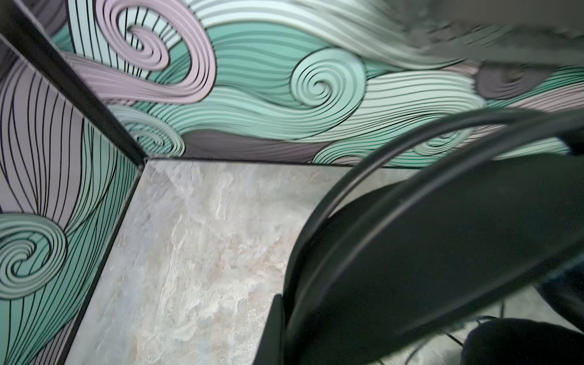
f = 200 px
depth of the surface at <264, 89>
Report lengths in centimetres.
approx. 38.3 cm
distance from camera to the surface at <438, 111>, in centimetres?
approx. 40.9 cm
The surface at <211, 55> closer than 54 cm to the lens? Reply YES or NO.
YES
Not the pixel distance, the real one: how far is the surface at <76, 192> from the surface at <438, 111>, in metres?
approx. 0.727 m
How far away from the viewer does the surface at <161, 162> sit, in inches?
approx. 20.3 in
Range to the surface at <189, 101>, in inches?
approx. 16.1 in
